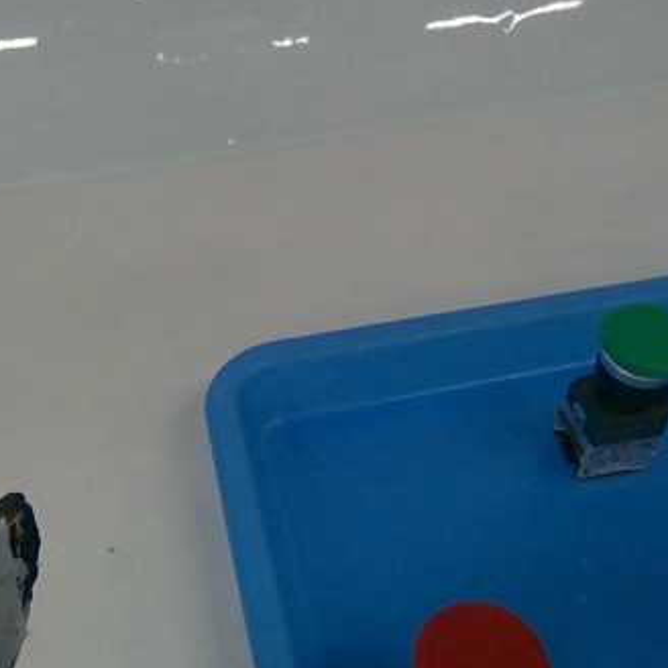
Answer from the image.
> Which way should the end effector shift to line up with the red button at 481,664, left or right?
Right, as far as I can tell.
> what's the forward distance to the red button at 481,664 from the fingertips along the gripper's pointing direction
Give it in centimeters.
Roughly 7.5 cm.
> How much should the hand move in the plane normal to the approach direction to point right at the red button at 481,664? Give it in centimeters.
It's 3.8 cm to the right and 12.1 cm down in the gripper's frame.
